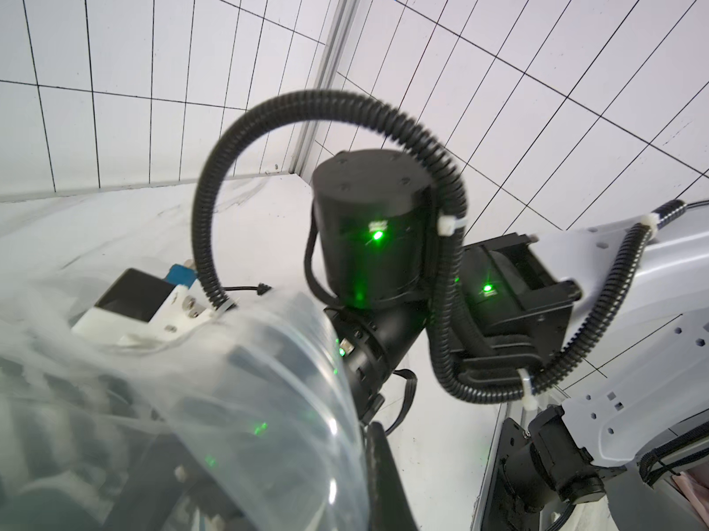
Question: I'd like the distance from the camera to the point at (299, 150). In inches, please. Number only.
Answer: 32

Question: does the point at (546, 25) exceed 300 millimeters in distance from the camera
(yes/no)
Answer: yes

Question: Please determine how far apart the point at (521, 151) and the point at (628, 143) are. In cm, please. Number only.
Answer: 15

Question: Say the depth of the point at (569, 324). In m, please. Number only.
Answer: 0.16

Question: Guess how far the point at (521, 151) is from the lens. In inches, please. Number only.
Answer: 22

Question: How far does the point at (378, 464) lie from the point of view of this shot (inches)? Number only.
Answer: 3

